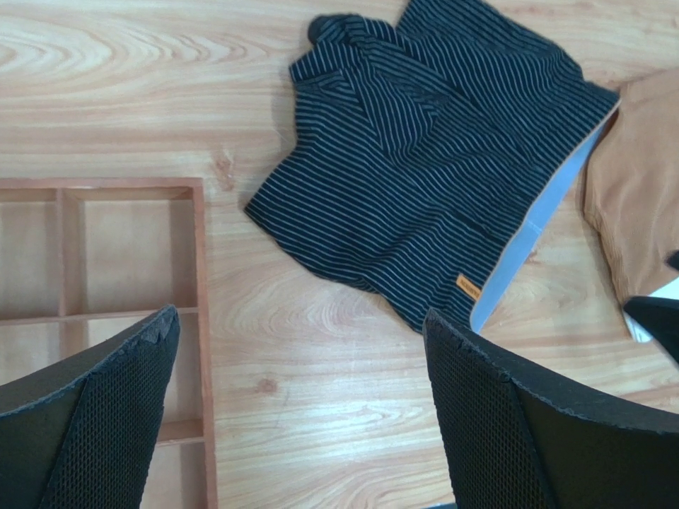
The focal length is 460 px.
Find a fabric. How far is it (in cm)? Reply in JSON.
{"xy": [448, 104], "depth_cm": 40.2}
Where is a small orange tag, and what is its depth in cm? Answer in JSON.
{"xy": [464, 283], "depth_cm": 39.1}
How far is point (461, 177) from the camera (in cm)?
40.5
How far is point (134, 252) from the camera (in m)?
0.34
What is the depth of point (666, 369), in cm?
44.7
